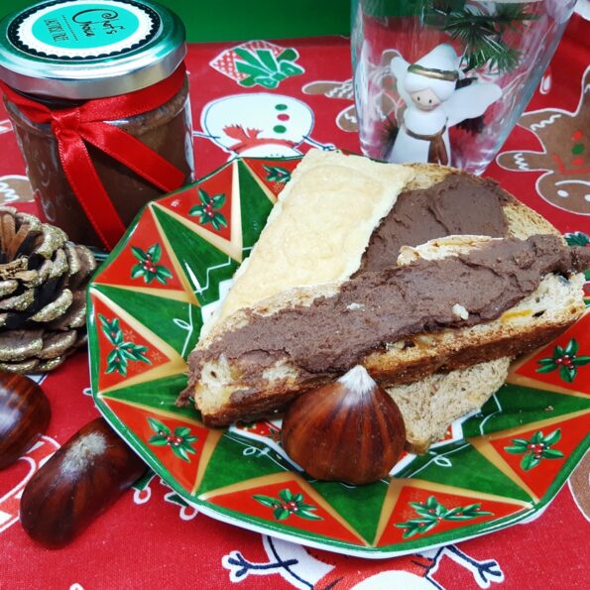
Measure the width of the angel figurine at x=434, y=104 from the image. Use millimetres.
42

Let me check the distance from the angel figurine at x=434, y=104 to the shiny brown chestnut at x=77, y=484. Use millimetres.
177

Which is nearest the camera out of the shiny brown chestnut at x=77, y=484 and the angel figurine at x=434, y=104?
shiny brown chestnut

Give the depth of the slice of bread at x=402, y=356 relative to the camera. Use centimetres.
28.5

